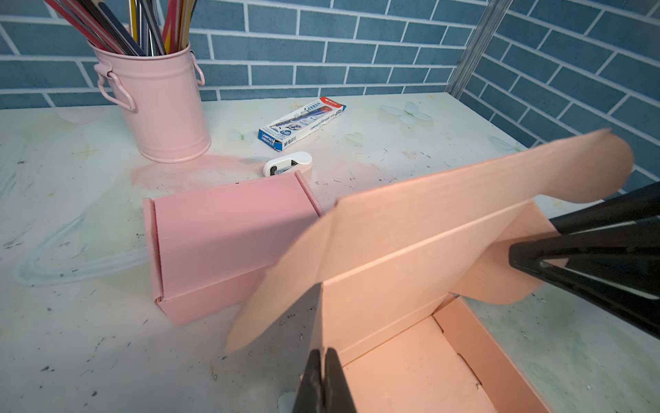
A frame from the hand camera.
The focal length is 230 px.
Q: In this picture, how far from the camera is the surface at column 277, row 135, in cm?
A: 36.9 centimetres
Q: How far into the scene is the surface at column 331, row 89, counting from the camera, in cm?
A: 55.3 centimetres
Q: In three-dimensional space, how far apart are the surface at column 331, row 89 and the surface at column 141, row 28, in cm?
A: 38.0 centimetres
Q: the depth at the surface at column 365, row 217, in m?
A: 0.072 metres
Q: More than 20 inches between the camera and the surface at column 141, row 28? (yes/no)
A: No
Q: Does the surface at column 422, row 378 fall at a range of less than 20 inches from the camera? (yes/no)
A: Yes
